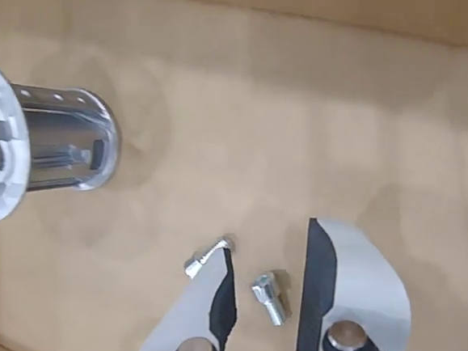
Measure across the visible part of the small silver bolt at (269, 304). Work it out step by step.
Actual size: about 2.3 cm
Edges: (261, 274), (276, 326)
Size in pixels = sqrt((276 - 261)^2 + (326 - 274)^2) = 54 px
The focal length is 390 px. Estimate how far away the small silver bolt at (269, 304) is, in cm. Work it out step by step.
Depth = focal length * actual size / size in pixels = 390 * 2.3 / 54 = 16.6 cm
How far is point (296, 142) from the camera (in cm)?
15.1
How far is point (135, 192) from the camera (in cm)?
17.8
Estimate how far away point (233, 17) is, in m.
0.15
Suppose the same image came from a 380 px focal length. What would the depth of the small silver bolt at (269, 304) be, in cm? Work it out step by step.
Depth = focal length * actual size / size in pixels = 380 * 2.3 / 54 = 16.2 cm
